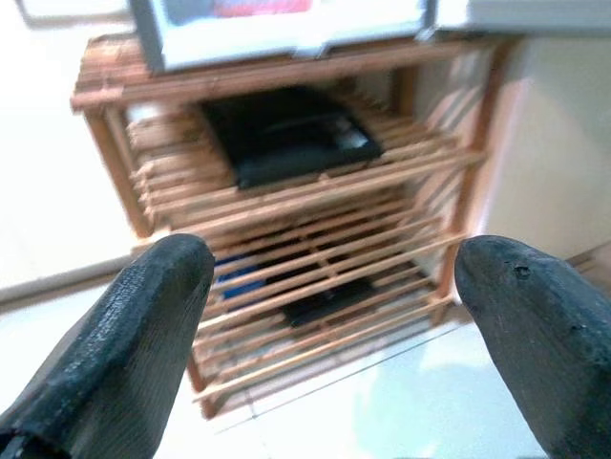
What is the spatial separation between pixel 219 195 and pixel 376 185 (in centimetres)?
24.9

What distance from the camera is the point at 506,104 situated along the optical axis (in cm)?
61.7

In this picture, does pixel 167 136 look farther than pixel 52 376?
Yes

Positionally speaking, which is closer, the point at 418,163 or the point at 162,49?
the point at 162,49

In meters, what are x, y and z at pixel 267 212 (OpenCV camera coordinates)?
(-0.055, -0.016, 0.552)

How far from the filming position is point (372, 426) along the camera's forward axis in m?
0.724

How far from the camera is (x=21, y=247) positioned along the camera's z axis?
897 millimetres

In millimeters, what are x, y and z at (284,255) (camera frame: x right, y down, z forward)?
(-45, 65, 782)

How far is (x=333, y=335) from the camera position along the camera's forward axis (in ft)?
2.815

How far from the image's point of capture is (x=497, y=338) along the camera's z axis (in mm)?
85

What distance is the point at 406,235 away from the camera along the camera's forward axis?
2.796ft

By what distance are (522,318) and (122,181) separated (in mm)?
450

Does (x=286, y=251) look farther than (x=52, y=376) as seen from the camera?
Yes

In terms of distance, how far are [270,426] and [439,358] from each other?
0.395m

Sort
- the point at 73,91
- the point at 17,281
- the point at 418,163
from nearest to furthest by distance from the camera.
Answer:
1. the point at 73,91
2. the point at 418,163
3. the point at 17,281

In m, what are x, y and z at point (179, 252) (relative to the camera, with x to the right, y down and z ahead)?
(-0.028, 0.006, 0.084)

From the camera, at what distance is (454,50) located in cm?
54.5

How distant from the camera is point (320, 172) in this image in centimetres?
61.9

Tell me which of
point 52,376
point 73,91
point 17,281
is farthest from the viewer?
point 17,281

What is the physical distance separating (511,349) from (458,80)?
70.1cm

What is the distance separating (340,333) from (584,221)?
63.5cm

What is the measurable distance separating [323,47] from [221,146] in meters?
0.235

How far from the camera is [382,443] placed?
0.699m
